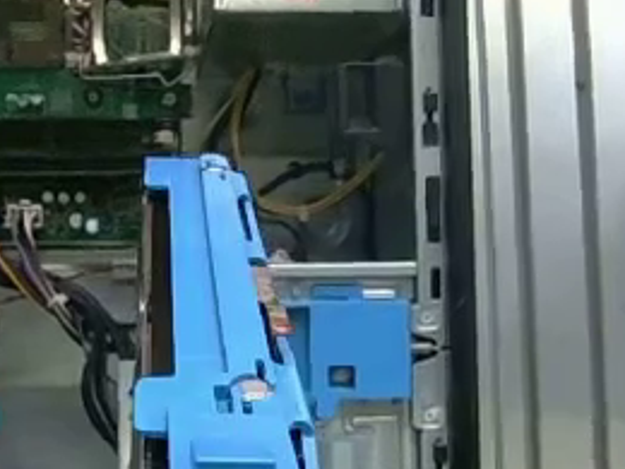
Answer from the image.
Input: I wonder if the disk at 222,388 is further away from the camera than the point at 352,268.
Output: no
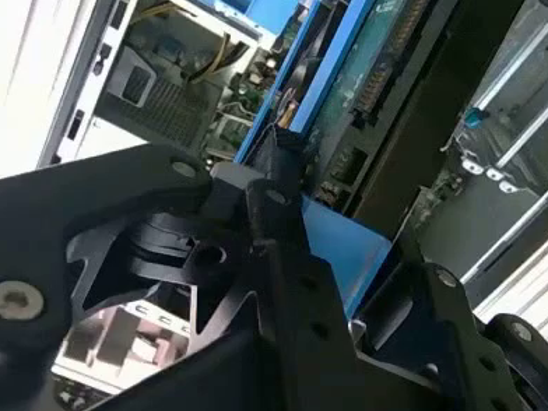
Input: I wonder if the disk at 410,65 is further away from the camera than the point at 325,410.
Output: yes
